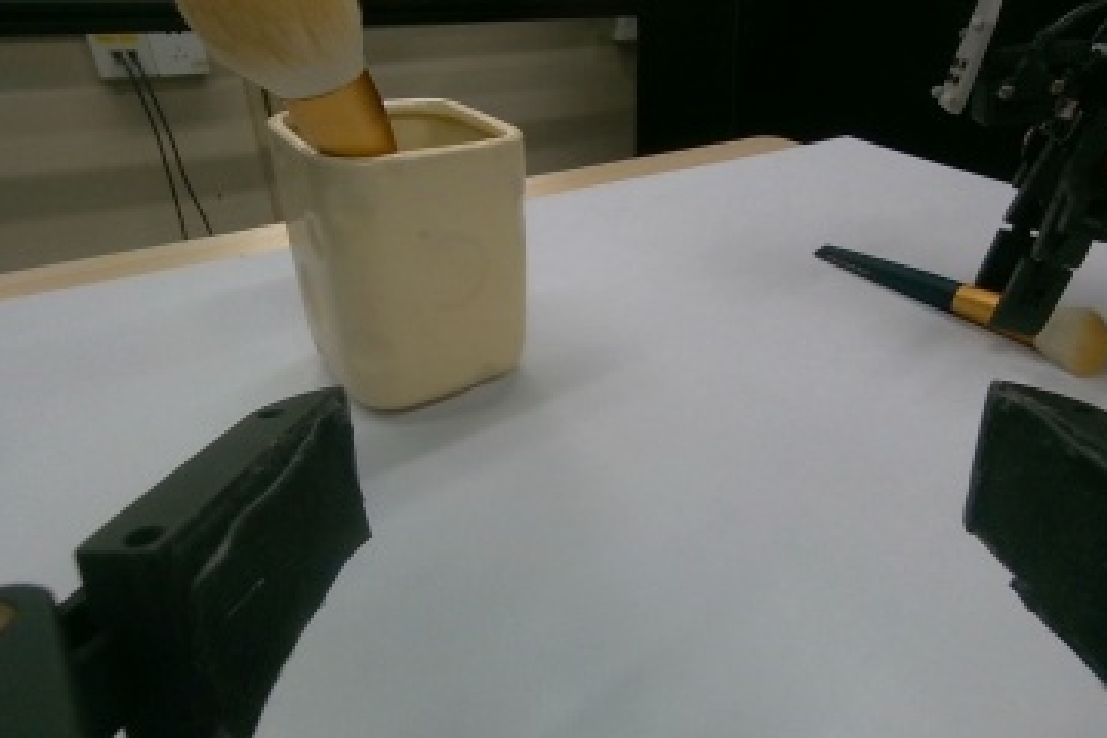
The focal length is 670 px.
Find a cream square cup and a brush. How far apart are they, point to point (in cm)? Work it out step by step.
Cream square cup: at (404, 219), depth ≈ 23.5 cm
Brush: at (1074, 342), depth ≈ 32.9 cm
Offset across the image ≈ 30.8 cm
Depth offset = 32.9 - 23.5 = 9.4 cm
Straight-line distance = √(offset across the image² + depth offset²) = √(30.8² + 9.4²) = 32.2 cm
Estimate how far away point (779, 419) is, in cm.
29.2
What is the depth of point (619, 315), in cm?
36.2
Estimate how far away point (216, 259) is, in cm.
39.7
